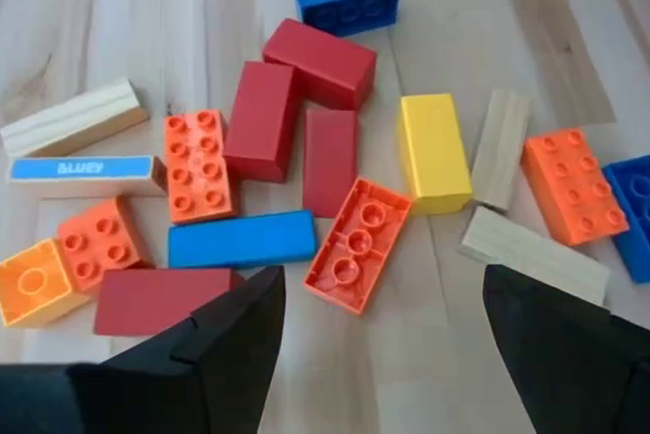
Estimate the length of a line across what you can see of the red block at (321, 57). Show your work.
True size ≈ 3.8 cm
Endpoints: (306, 97), (331, 35)
Apparent size = √((331 − 306)² + (97 − 35)²) = 67 px
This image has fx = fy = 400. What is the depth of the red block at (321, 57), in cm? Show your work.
Depth = focal length × true size / apparent size = 400 × 3.8 / 67 = 22.7 cm
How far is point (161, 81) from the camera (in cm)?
25.4
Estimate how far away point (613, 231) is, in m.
0.20
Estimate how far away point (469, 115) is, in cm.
24.9
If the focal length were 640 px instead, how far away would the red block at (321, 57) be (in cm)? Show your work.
Depth = focal length × true size / apparent size = 640 × 3.8 / 67 = 36.3 cm
